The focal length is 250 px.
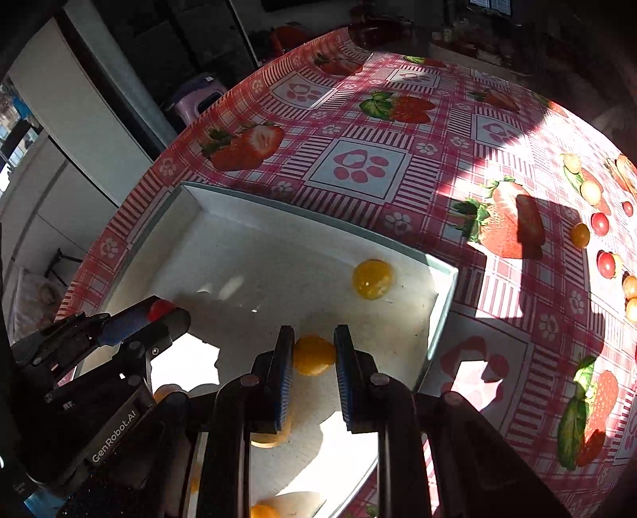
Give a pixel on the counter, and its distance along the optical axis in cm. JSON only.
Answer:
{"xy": [358, 132], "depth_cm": 21.3}

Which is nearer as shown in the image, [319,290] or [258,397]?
[258,397]

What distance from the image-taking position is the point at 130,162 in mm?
824

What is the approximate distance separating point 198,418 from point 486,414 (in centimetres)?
14.0

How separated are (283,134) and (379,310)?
0.211 metres

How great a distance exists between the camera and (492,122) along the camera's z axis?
18.5 cm

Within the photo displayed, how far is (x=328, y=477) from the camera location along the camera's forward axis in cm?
9.7

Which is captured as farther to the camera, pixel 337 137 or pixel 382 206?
pixel 337 137

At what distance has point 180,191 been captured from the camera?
0.178m

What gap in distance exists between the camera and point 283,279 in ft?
0.506

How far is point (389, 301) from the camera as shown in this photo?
0.439 ft

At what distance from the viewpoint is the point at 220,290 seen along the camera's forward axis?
0.160m

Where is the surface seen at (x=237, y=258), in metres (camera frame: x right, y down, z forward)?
(-0.053, -0.010, 0.169)

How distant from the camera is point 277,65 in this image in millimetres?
233

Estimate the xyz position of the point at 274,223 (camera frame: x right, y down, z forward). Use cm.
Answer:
(-2.5, -3.2, 15.9)

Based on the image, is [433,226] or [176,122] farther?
[176,122]

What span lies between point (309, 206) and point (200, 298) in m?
0.105

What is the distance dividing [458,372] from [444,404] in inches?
2.37
